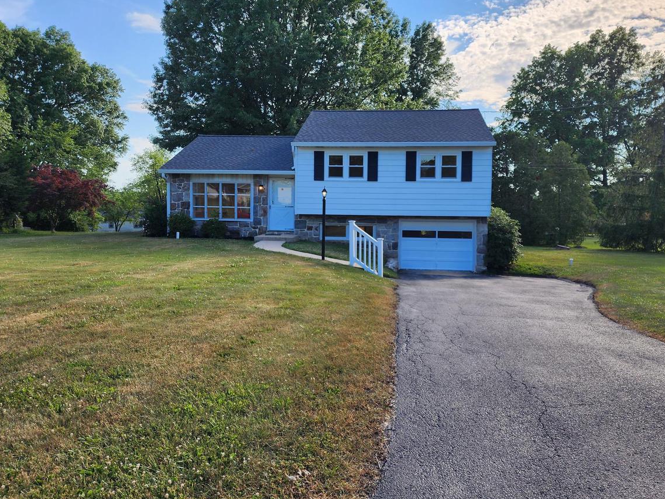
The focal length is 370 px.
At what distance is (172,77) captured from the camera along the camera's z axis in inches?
1088

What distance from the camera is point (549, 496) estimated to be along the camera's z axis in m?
2.45

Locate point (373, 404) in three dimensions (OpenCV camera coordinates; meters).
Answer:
(0.39, 1.46, 3.59)

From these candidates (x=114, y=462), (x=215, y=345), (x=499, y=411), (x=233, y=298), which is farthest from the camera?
(x=233, y=298)

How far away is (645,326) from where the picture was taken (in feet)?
21.2

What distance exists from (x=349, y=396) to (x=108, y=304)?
4.61 m

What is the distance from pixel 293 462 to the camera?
2.62 meters

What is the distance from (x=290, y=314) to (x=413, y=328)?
2.14m

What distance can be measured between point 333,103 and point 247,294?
22.9 metres

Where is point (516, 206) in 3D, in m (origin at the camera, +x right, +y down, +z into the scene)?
(13.88, -3.28, 27.29)

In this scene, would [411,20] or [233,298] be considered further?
[411,20]

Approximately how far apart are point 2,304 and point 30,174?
75.7 feet

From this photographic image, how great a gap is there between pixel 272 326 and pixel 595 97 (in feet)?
131

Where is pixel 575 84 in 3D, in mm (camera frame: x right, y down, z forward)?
(22979, -15614, 33506)

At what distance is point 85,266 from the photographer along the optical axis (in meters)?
9.99

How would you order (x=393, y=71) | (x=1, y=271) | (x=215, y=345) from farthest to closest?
(x=393, y=71) → (x=1, y=271) → (x=215, y=345)

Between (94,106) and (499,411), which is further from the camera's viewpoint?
(94,106)

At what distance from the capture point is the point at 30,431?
2858 millimetres

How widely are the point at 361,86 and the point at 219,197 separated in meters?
14.5

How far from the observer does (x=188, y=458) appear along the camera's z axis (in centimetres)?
260

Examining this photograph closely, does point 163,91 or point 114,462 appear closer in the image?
point 114,462

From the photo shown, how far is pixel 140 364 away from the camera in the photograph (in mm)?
4030

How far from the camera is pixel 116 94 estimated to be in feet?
117
